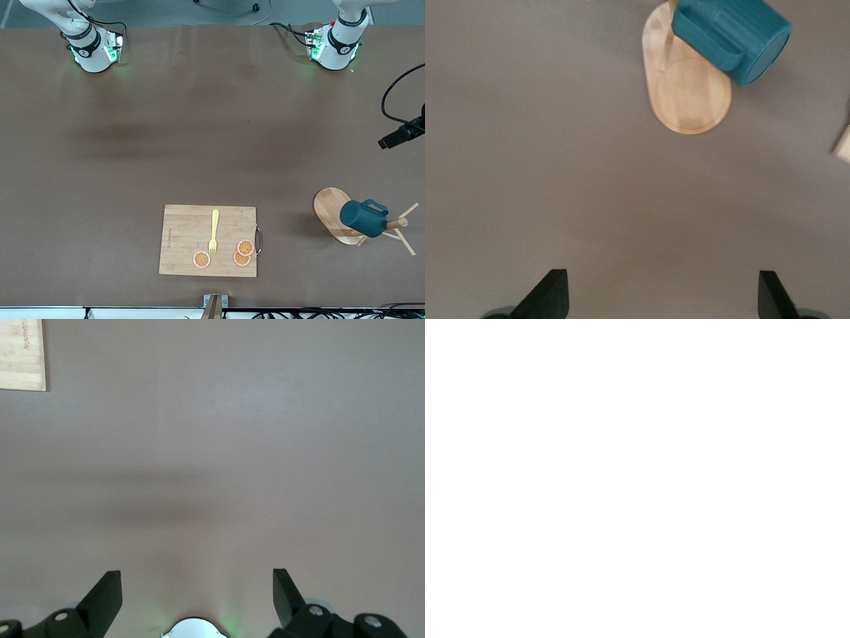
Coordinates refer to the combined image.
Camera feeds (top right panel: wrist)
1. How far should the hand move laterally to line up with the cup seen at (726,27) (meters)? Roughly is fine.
right 0.05
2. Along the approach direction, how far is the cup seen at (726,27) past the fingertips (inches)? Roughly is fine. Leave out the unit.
6
